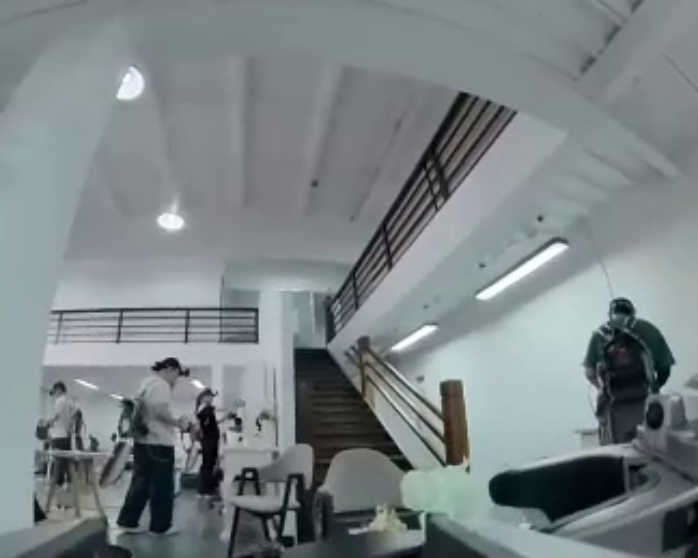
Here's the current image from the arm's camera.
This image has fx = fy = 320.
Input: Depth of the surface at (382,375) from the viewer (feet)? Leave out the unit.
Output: 14.5
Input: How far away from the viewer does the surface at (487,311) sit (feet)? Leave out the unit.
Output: 13.8
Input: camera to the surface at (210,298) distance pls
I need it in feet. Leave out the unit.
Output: 20.7
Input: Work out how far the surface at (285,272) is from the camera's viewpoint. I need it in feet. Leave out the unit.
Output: 23.6
